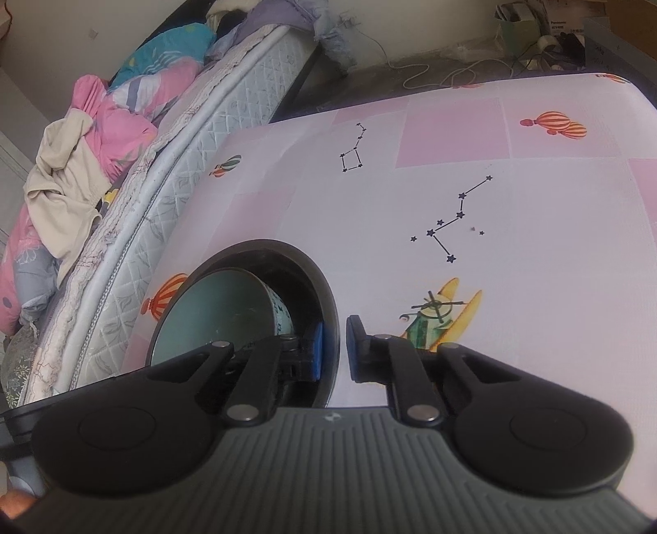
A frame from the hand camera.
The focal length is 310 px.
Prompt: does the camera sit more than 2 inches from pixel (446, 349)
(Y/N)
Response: Y.

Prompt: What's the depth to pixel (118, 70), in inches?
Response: About 63.2 inches from the camera.

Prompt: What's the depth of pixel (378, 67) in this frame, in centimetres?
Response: 140.1 centimetres or so.

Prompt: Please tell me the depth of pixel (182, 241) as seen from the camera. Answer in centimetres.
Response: 35.6 centimetres, roughly.

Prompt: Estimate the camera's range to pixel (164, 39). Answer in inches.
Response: Approximately 39.5 inches.

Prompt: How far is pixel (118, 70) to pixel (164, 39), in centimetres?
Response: Looks like 112.5 centimetres.

